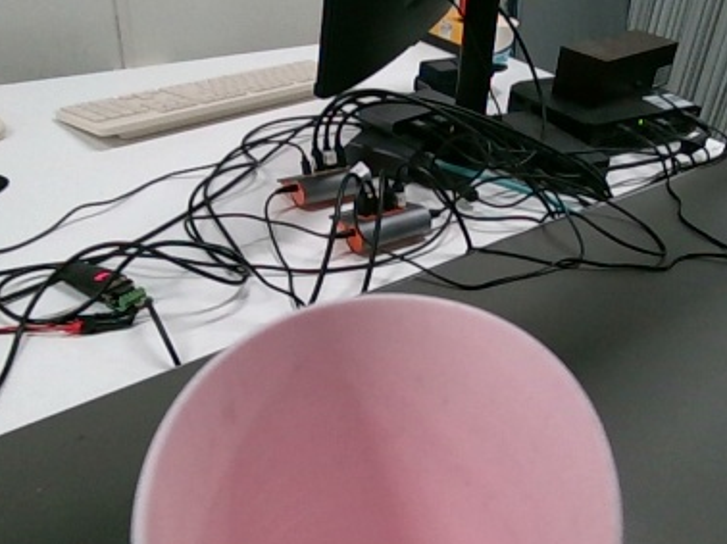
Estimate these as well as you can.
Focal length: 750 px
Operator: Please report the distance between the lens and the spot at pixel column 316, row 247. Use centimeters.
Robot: 78.8
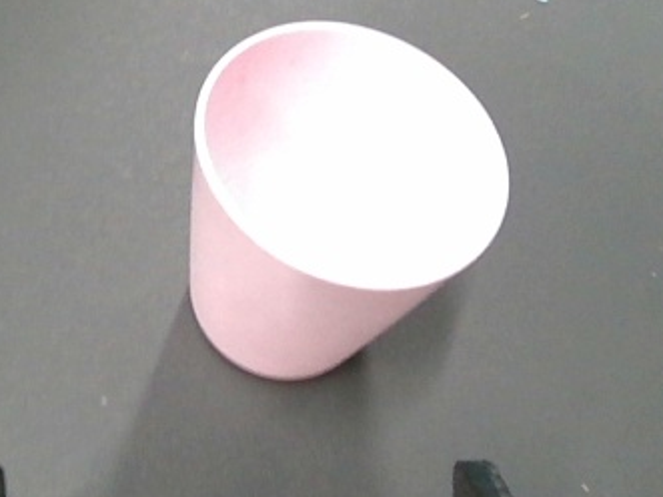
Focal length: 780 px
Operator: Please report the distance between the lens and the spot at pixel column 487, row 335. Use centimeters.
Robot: 26.1
